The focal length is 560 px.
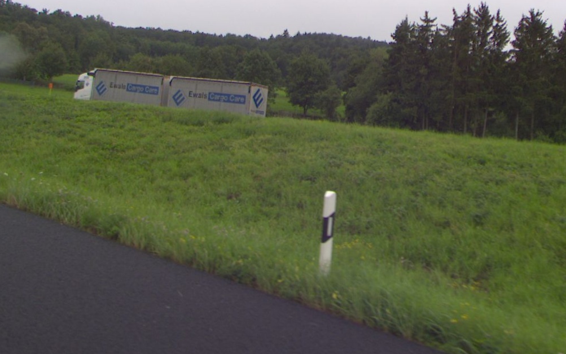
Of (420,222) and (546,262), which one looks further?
(420,222)

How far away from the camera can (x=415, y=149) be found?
13083 millimetres

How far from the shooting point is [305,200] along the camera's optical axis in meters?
10.1

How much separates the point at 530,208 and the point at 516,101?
184ft

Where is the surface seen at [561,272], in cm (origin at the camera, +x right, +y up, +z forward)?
(375, -125, 730)

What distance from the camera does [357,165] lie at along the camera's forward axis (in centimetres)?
1171

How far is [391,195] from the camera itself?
32.3ft

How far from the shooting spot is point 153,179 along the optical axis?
12199 millimetres

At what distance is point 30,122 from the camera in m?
17.7

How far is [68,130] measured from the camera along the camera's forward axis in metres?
16.2

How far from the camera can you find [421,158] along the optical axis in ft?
40.2

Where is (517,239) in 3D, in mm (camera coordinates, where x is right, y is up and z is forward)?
(3588, -915, 8294)

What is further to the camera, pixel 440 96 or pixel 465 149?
pixel 440 96

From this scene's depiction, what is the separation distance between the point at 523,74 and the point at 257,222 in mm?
59366

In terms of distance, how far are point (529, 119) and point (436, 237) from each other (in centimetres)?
6351

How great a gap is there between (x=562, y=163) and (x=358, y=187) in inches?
180

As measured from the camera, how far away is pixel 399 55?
71175 millimetres

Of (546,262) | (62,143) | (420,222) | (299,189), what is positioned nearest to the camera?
(546,262)

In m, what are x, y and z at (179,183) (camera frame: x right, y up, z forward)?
(-2.07, -0.12, 11.58)

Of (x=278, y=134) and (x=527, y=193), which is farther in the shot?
(x=278, y=134)

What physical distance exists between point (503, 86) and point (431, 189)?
56.0 meters

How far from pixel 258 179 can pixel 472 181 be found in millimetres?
4244

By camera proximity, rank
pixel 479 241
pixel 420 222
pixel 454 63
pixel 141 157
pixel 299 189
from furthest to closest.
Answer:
pixel 454 63 → pixel 141 157 → pixel 299 189 → pixel 420 222 → pixel 479 241
